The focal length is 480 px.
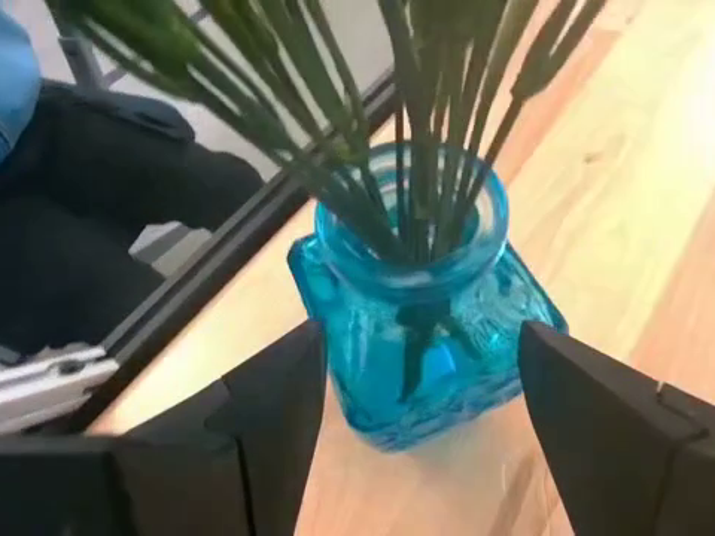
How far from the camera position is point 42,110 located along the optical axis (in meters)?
0.647

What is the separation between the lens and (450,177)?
0.099 meters

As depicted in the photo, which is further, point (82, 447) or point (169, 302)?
point (169, 302)

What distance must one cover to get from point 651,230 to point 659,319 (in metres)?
0.053

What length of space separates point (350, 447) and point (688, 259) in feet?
0.626

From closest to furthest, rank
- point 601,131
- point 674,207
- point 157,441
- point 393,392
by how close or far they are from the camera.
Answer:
point 157,441 < point 393,392 < point 674,207 < point 601,131

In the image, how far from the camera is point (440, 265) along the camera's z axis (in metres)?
0.111

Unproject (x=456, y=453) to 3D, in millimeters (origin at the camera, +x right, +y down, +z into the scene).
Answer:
(42, 79, 204)

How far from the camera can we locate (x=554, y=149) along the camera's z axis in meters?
0.287

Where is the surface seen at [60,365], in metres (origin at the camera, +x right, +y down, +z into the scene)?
(-0.143, 0.047, 0.237)

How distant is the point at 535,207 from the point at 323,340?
205 mm

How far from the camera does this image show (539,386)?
9.4 cm

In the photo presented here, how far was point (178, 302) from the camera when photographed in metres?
0.260

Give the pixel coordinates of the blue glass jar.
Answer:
[411, 322]

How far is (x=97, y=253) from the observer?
0.615 m

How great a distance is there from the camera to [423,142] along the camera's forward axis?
0.301 feet

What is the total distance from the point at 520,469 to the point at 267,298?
0.149 metres
